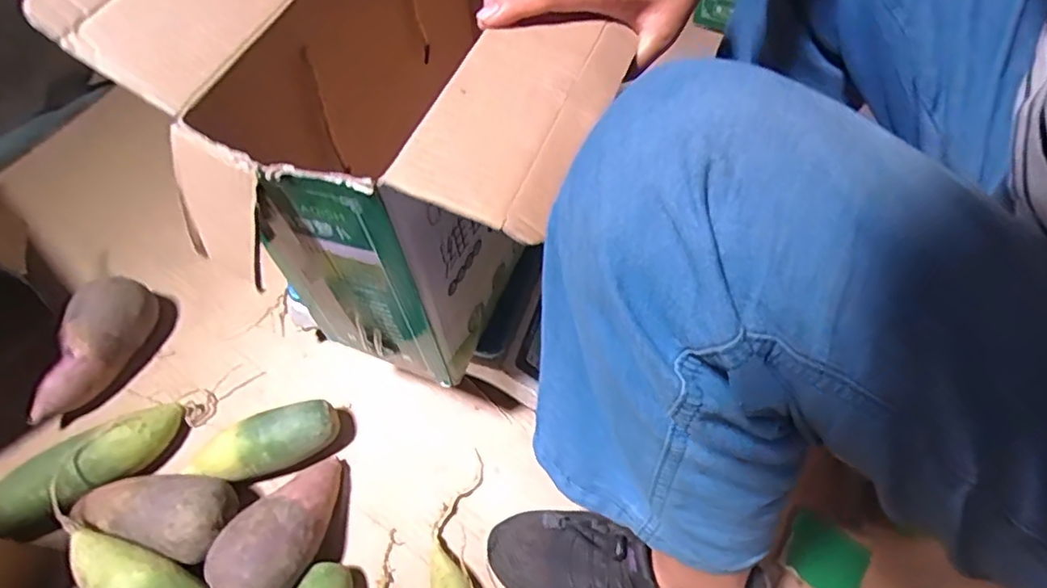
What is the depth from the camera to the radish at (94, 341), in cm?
64.5
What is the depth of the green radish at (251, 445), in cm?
59.6
